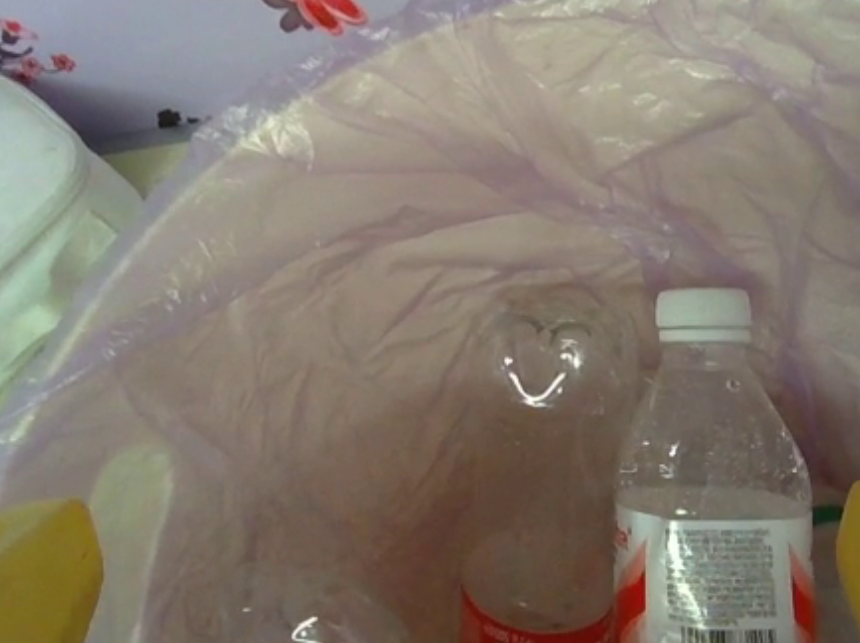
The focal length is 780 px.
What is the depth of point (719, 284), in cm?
27.1
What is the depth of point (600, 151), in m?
0.23
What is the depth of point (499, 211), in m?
0.24
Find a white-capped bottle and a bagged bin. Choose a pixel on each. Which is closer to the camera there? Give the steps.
White-capped bottle: pixel (714, 495), depth ≈ 24.4 cm
Bagged bin: pixel (841, 145), depth ≈ 20.1 cm
Compare the depths: 20.1 < 24.4
Answer: bagged bin
